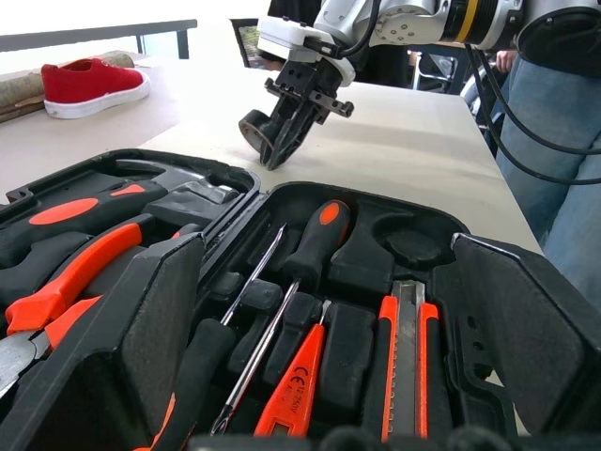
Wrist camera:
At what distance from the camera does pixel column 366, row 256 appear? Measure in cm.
~22.5 centimeters.
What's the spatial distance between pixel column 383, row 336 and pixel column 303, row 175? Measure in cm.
~21.8 centimeters.
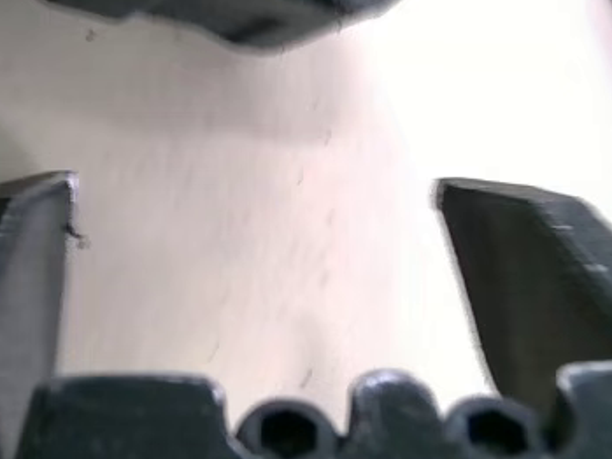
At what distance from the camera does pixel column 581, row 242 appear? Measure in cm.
~7.6 centimeters.
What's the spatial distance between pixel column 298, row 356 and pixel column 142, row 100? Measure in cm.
~5.8 centimeters.
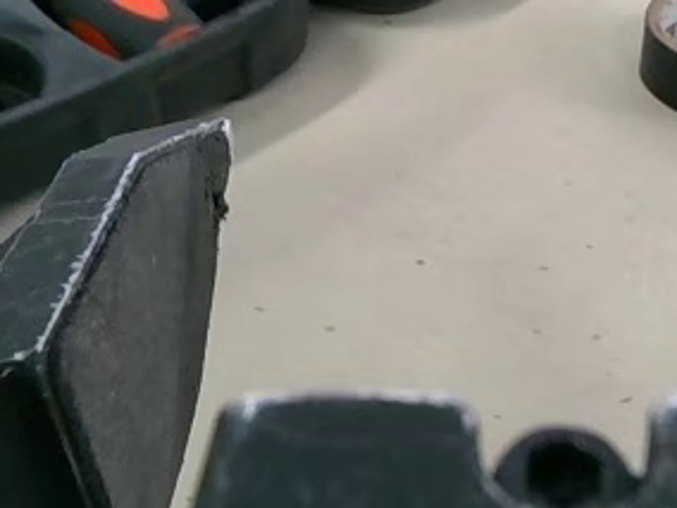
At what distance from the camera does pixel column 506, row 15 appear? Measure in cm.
~30.9 centimeters.
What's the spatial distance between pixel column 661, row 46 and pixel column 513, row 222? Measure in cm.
~7.2 centimeters.
